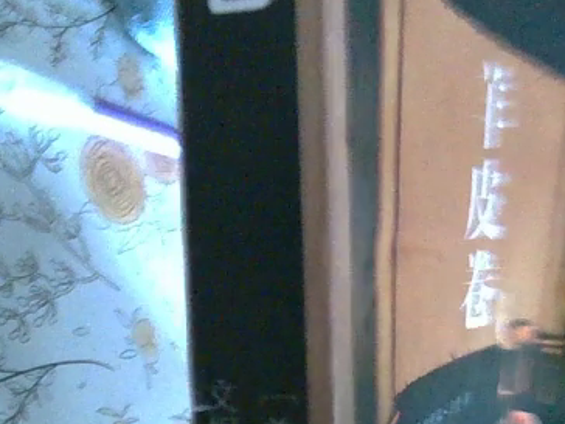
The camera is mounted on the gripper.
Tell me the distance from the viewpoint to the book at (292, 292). 0.052 meters
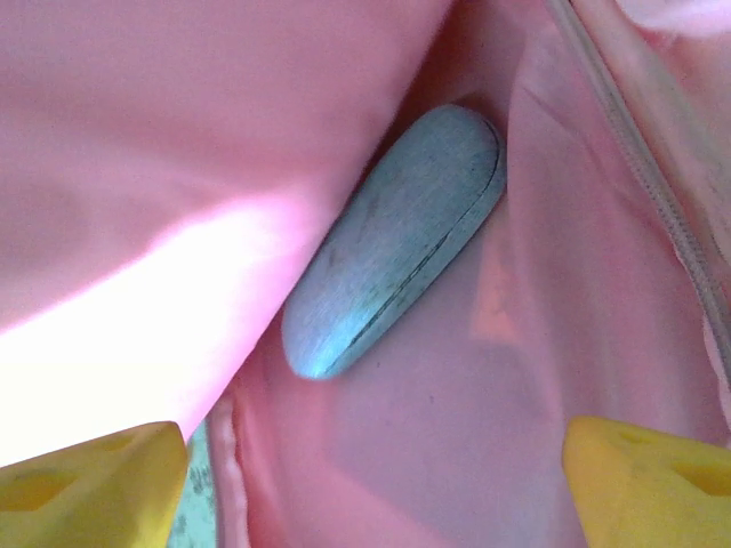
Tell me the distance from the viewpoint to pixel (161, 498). 0.085 meters
